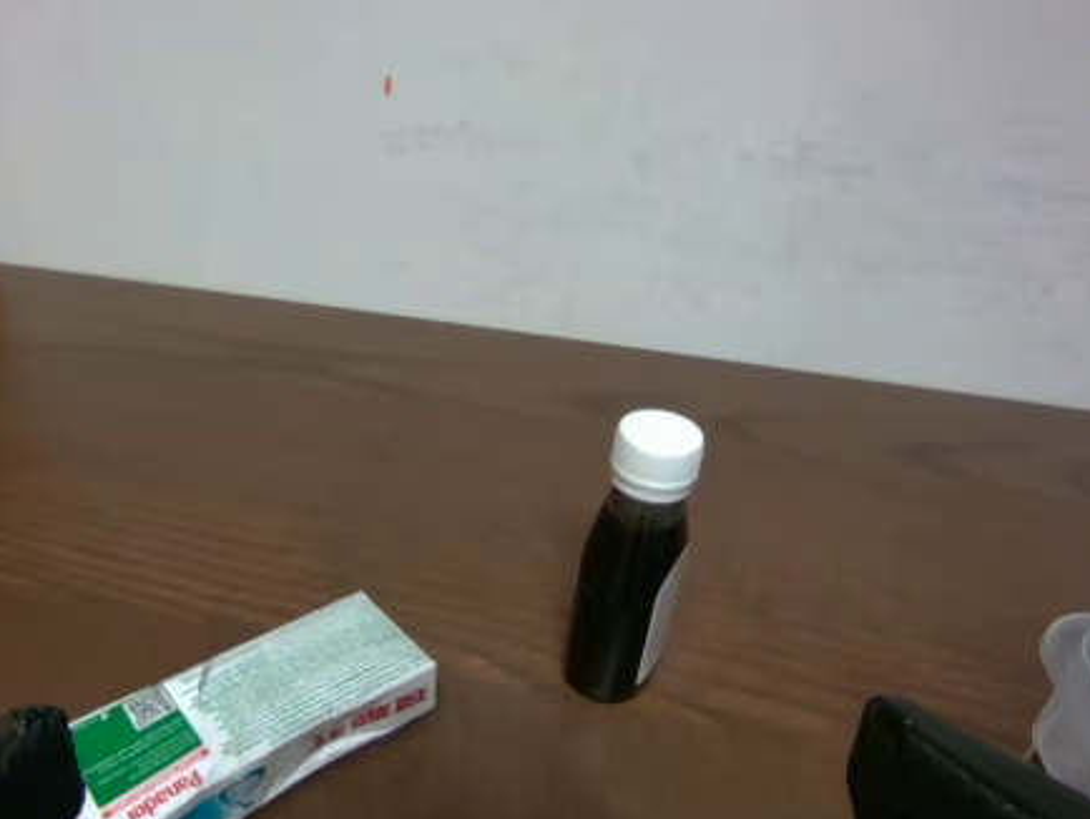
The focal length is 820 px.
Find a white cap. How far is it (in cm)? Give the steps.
Position in the image: (656, 453)
Edge pixels: (656, 410), (656, 501)
Apparent size = 501 − 410 = 91 px
True size ≈ 3.1 cm
Distance = focal length × true size ÷ apparent size = 820 × 3.1 ÷ 91 = 27.9 cm
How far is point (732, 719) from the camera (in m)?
0.32
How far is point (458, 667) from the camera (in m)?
0.33
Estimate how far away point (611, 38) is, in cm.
50.6
